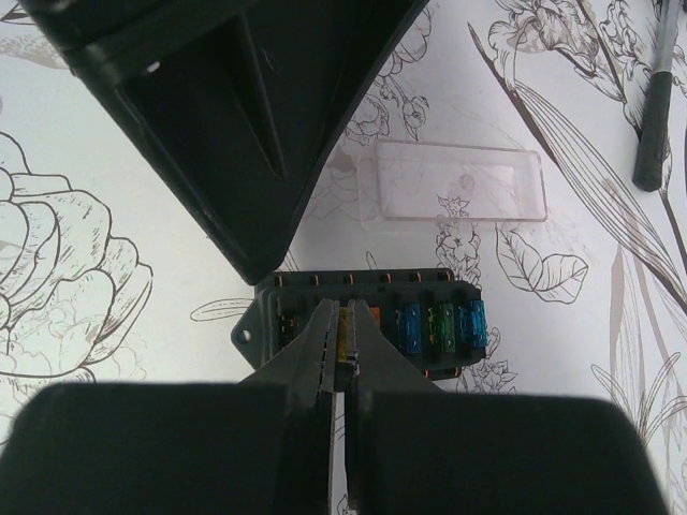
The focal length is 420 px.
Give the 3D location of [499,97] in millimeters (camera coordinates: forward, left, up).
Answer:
(240, -87, 93)

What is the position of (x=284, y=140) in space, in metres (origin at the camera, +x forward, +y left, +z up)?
(0.104, 0.015, 0.029)

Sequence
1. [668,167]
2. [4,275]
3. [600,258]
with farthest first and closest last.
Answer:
1. [668,167]
2. [600,258]
3. [4,275]

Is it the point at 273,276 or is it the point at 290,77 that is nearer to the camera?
the point at 290,77

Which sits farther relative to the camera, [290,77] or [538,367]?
[538,367]

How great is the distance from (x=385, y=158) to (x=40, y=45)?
0.153m

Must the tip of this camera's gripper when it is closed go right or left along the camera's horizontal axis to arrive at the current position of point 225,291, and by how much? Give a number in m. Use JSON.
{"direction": "left", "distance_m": 0.045}

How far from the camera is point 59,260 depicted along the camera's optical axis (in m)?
0.160

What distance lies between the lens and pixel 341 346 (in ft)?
0.330

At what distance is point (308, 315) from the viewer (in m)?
0.165

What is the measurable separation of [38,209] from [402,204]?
154mm

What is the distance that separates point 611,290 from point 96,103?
28.2 cm

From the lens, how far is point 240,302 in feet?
0.588

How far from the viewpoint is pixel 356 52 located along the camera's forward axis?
3.96 inches

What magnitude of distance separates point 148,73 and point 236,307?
0.119 meters

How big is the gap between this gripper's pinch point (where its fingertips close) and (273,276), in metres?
0.038

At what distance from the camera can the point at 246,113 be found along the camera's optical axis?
0.091 m

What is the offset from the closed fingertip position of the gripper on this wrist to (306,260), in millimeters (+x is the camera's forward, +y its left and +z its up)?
(42, 13, 18)

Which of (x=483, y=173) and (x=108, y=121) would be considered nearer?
(x=108, y=121)

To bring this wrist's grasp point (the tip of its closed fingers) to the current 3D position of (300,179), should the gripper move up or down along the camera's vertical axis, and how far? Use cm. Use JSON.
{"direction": "up", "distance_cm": 4.0}

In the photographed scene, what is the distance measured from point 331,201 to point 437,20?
0.411 ft

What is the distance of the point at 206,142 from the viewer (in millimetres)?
88

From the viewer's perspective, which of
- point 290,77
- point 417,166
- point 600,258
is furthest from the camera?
point 600,258

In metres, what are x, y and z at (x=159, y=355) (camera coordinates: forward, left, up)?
(0.166, 0.074, -0.038)

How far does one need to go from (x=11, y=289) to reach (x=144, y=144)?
0.412 feet

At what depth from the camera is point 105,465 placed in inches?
1.20

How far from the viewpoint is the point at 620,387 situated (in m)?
0.239
